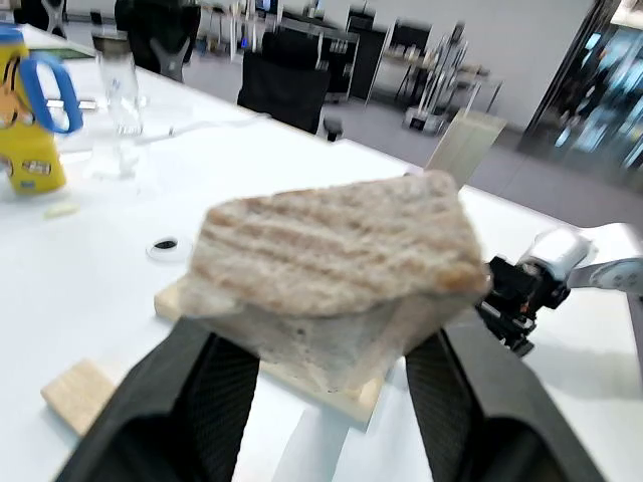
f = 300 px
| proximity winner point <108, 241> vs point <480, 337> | Point <480, 337>. |
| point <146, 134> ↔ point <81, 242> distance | 39.6 cm. |
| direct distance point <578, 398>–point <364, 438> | 24.8 cm. |
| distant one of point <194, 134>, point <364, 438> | Point <194, 134>. |
